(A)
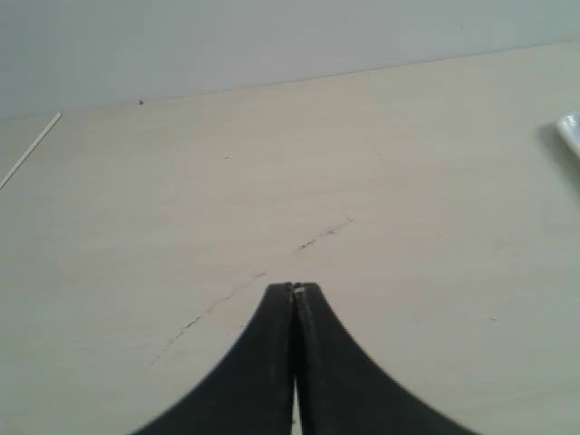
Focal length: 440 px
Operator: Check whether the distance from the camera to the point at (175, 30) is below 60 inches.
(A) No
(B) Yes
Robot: (B) Yes
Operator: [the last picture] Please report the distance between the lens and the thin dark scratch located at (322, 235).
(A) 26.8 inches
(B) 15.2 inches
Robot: (B) 15.2 inches
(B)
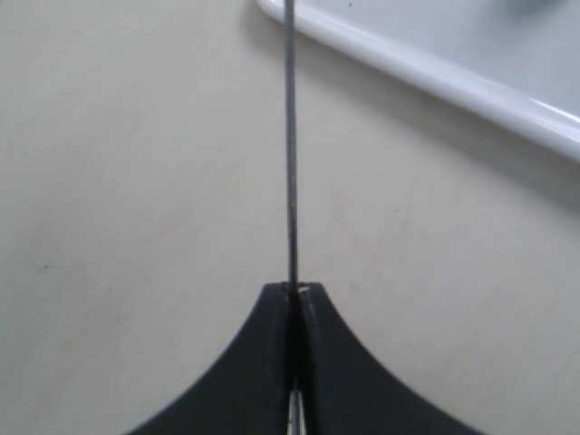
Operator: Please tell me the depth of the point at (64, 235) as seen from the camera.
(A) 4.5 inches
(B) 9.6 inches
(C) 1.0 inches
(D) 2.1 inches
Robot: (B) 9.6 inches
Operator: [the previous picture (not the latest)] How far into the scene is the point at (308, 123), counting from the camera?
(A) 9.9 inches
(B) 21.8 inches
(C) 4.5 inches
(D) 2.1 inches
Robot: (B) 21.8 inches
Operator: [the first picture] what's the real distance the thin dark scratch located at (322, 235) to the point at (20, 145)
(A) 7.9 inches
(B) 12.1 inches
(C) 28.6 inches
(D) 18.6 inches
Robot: (D) 18.6 inches
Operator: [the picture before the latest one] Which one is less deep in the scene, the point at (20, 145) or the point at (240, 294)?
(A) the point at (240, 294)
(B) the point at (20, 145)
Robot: (A) the point at (240, 294)
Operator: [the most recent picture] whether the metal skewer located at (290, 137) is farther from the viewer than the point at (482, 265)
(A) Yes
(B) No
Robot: (A) Yes
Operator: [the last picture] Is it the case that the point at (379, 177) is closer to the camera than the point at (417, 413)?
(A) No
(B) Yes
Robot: (A) No
